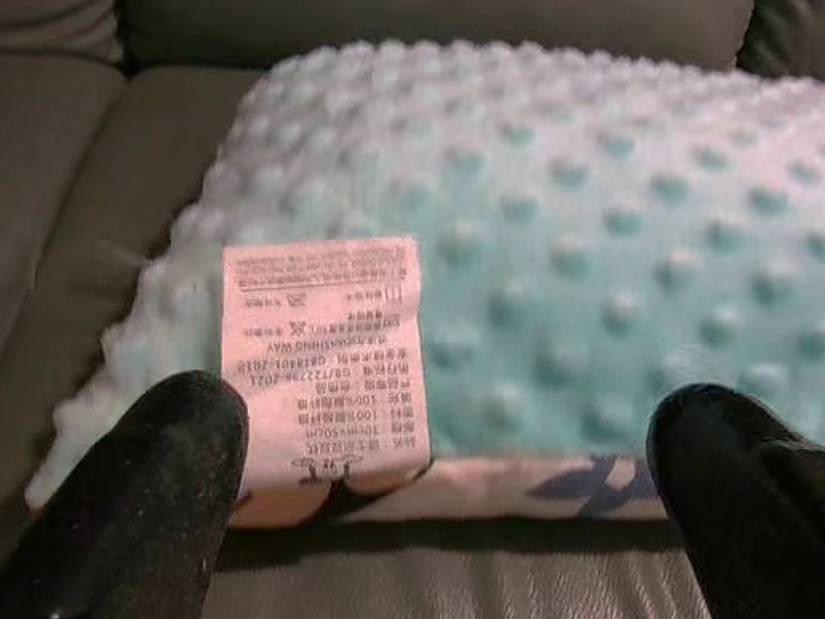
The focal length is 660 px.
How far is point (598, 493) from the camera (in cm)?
18.3
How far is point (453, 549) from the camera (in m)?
0.222
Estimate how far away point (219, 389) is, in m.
0.096
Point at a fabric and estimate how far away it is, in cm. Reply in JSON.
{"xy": [453, 15], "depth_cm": 51.2}
